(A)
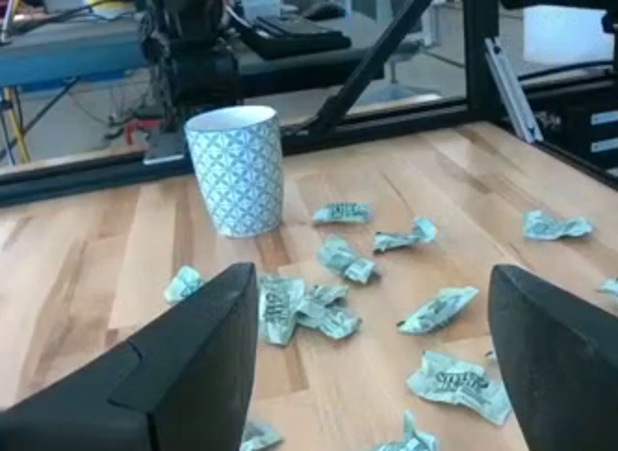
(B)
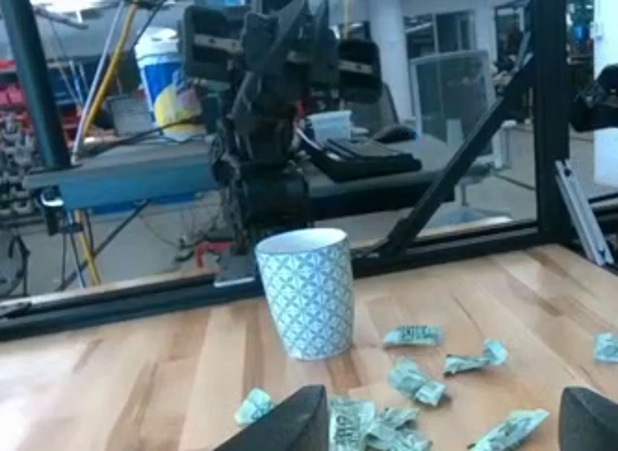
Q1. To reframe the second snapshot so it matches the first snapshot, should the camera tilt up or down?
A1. down

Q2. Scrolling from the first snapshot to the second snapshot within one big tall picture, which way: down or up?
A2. up

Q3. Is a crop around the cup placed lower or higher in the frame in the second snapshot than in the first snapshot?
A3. lower

